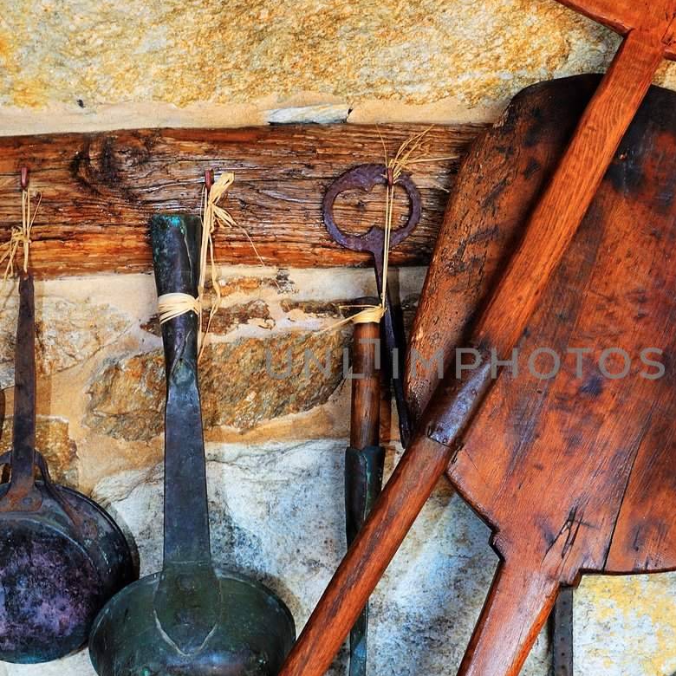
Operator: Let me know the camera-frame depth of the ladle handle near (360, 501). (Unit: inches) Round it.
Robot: 39
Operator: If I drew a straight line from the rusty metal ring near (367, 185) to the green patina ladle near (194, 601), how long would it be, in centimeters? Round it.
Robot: 31
